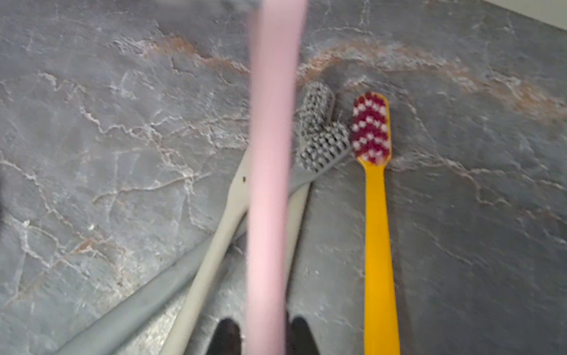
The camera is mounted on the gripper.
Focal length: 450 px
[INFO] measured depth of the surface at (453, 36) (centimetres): 16.3
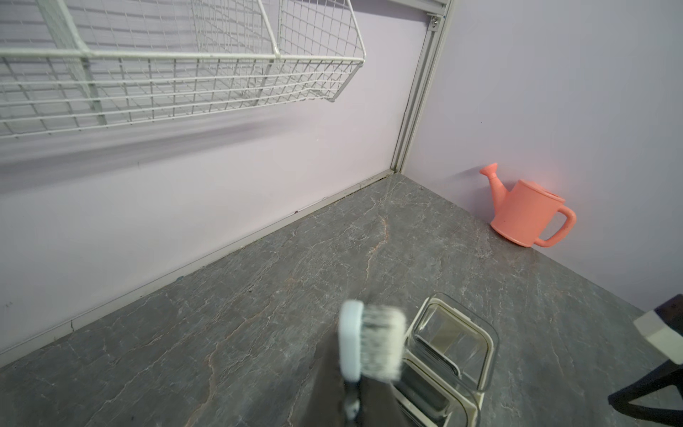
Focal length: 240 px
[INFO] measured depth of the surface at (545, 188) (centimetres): 55.5
